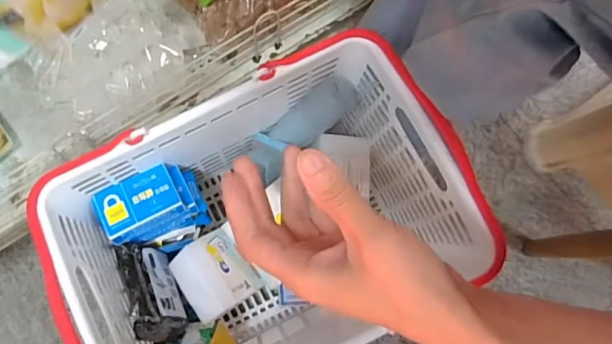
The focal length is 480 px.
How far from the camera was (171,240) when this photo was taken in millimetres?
628

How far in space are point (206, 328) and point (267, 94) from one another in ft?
0.993

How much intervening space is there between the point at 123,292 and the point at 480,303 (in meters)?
0.458

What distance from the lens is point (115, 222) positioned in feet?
1.804

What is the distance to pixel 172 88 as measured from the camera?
554mm

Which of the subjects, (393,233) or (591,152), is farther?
(591,152)

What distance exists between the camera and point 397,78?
1.825 ft

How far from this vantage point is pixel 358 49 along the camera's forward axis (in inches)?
22.46

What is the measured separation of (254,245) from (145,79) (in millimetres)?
331

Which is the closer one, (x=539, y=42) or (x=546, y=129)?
(x=539, y=42)

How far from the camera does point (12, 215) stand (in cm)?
53.2

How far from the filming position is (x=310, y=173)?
268 millimetres

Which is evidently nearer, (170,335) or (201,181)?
(170,335)

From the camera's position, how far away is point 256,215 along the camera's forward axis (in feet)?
0.992

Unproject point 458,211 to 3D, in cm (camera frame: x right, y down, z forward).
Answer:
(16.2, 4.3, 54.4)

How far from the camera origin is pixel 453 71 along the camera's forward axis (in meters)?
0.445

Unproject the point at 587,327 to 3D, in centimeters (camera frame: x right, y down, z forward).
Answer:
(15.5, 8.7, 28.7)

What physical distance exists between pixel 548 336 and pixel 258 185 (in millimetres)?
185

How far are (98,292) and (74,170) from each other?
0.477ft

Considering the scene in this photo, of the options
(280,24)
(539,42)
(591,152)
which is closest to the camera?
(539,42)

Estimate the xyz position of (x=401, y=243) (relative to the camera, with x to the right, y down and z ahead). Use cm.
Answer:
(4.7, 3.7, 25.5)

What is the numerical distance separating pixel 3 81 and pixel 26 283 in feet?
1.008

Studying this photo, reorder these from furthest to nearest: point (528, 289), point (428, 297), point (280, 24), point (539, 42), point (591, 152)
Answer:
1. point (528, 289)
2. point (591, 152)
3. point (280, 24)
4. point (539, 42)
5. point (428, 297)
